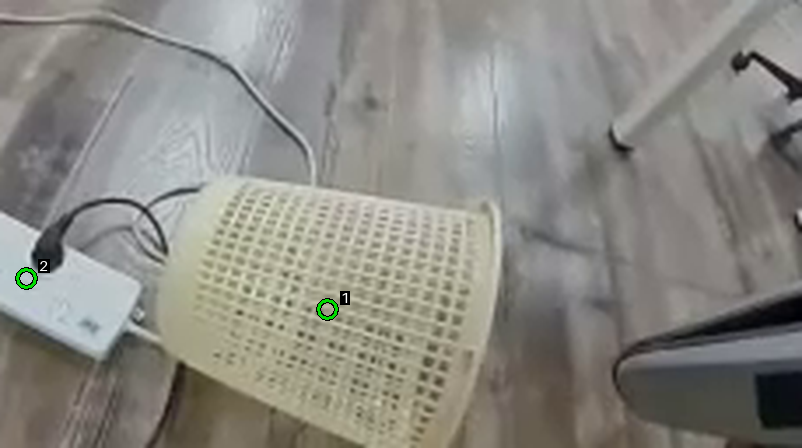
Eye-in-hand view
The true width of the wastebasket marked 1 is 10.3 in.
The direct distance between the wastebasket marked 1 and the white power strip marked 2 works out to 13.3 in.
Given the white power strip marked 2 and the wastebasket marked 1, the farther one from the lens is the white power strip.
